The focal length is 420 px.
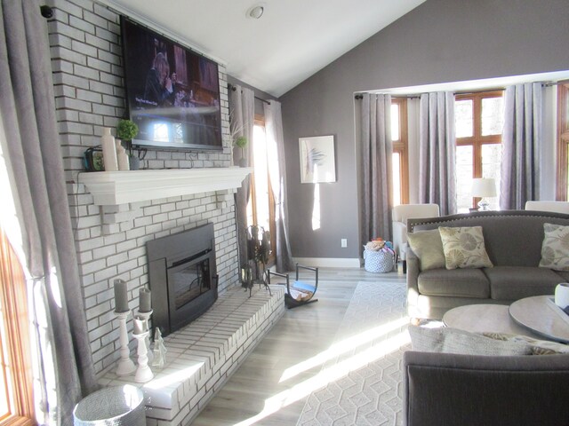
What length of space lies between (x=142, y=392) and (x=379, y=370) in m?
1.57

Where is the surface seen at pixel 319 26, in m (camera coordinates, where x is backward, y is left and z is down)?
(-4.18, -0.35, -1.85)

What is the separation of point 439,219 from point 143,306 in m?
2.93

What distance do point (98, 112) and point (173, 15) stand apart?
0.94 meters

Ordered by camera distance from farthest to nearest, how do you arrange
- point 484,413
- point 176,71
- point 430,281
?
point 430,281 → point 176,71 → point 484,413

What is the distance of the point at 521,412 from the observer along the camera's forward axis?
1.29 metres

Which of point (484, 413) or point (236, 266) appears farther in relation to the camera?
point (236, 266)

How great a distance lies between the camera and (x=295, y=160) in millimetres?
5781

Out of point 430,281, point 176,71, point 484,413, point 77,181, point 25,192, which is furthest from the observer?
point 430,281

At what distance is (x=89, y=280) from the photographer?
2.26 m

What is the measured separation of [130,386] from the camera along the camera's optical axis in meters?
2.12

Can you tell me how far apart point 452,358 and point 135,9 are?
259 cm

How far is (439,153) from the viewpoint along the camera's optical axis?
5.66 meters

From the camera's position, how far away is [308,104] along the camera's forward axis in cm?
563

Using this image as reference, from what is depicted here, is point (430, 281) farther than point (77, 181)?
Yes

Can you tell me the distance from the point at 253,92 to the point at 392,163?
2272 mm

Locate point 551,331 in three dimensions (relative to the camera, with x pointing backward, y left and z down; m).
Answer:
(-2.34, -1.48, 0.66)

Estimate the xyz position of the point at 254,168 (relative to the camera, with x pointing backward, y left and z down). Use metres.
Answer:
(-4.85, 0.34, -0.52)

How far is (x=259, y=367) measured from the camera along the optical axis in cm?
300

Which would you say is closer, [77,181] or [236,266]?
[77,181]

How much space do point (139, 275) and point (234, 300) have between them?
3.71 feet

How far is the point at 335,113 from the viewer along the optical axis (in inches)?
219

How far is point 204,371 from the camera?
8.25ft
